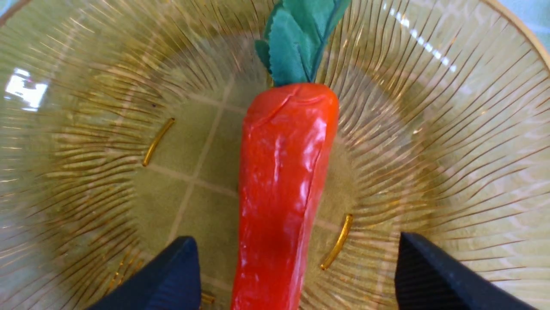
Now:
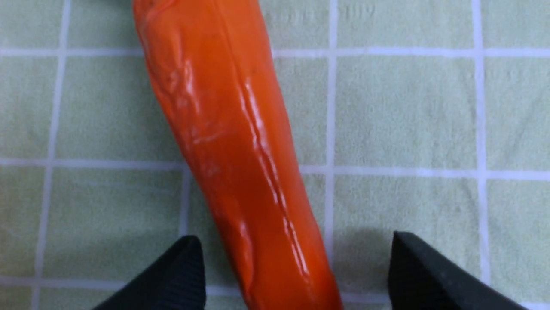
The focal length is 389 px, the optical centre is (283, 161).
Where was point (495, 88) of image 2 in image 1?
out of view
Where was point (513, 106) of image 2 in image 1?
out of view
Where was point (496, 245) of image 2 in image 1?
out of view
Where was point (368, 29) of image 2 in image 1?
out of view
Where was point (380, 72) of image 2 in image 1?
out of view
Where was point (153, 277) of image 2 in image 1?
on the gripper
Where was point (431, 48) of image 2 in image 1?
out of view
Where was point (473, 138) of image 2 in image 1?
out of view
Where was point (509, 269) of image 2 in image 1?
out of view
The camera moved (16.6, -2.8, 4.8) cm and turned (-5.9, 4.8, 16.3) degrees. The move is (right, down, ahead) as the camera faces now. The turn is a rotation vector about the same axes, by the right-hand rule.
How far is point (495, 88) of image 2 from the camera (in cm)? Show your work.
In image 1: out of view, so can't triangulate
Estimated depth ≈ 11.8 cm
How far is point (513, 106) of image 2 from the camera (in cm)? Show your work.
In image 1: out of view, so can't triangulate
Estimated depth ≈ 11.7 cm
